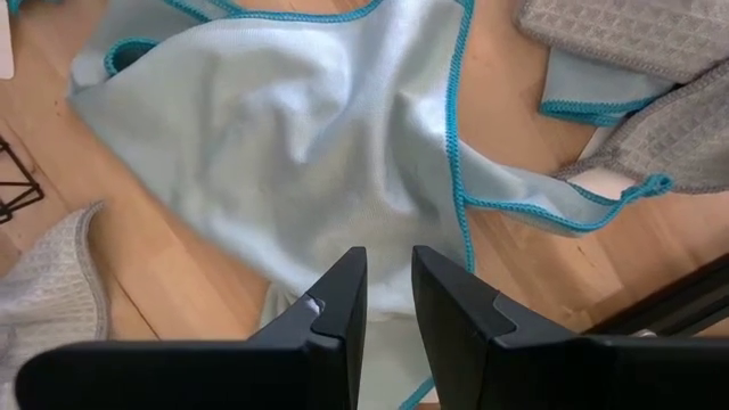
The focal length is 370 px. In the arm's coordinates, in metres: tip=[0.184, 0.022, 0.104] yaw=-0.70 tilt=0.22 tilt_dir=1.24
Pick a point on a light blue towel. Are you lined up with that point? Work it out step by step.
Light blue towel: pixel (297, 136)
Going straight down, the gripper lands at: (397, 214)
Offset right in the image: about -0.051 m
Offset up in the image: about 0.039 m
Image right, in the arm's axes = (cos(yaw), sin(yaw)) = (cos(-0.70), sin(-0.70)) = (0.765, -0.644)
Image up, in the arm's axes = (-sin(yaw), cos(yaw)) = (0.644, 0.765)
Move = offset right * image right + offset up * image up = -0.051 * (0.765, -0.644) + 0.039 * (0.644, 0.765) = (-0.014, 0.063) m
New position = tip + move = (0.184, 0.022) + (-0.014, 0.063) = (0.170, 0.085) m
Distance to move = sqrt((-0.014)^2 + 0.063^2) = 0.065 m
Lined up (within 0.02 m)? 0.065 >= 0.02, so no
